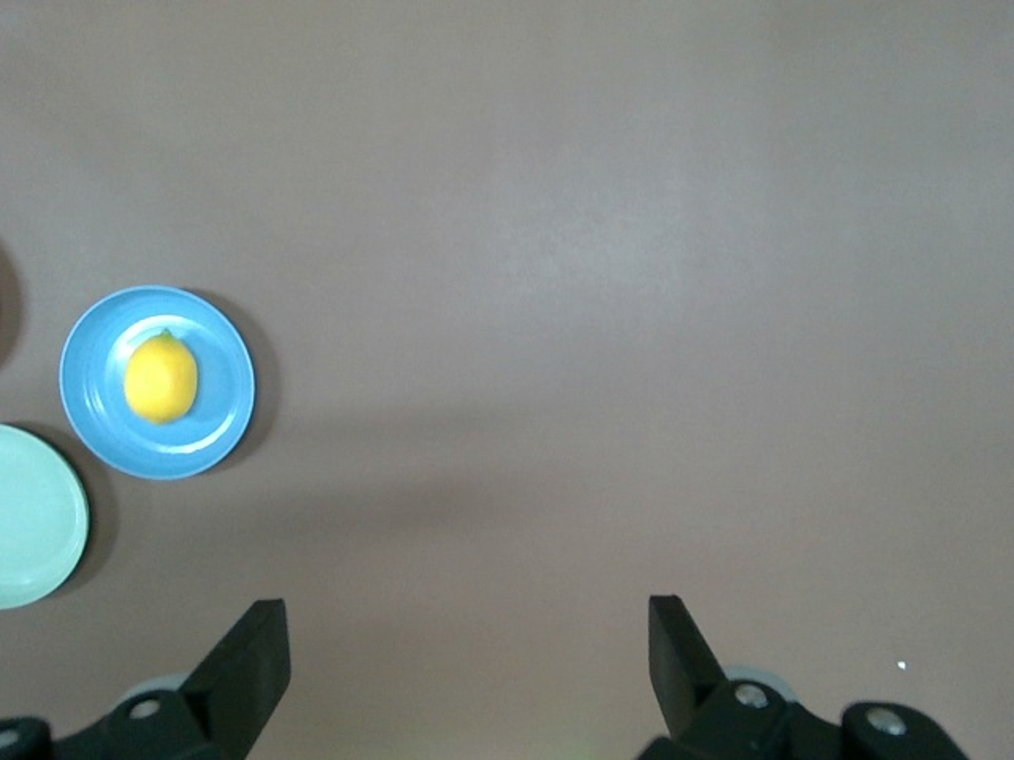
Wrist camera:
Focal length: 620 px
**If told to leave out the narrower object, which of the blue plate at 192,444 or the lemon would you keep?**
the blue plate

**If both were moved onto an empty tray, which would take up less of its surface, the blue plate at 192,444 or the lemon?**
the lemon

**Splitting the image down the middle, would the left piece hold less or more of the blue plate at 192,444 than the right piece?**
more

